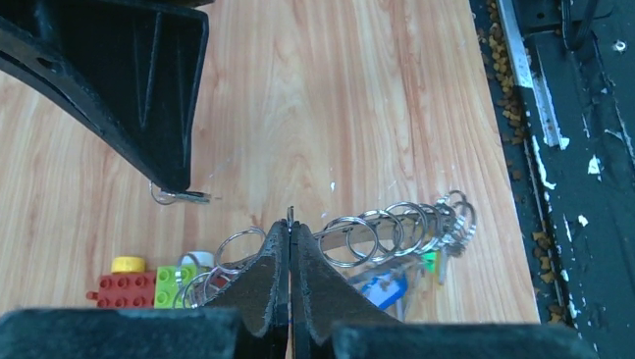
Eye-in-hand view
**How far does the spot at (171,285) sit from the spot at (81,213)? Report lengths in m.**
About 0.162 m, straight-line.

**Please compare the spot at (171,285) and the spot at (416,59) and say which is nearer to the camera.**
The spot at (171,285).

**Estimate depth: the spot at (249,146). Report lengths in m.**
Close to 0.390 m.

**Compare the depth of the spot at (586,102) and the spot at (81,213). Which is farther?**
The spot at (81,213), it's more distant.

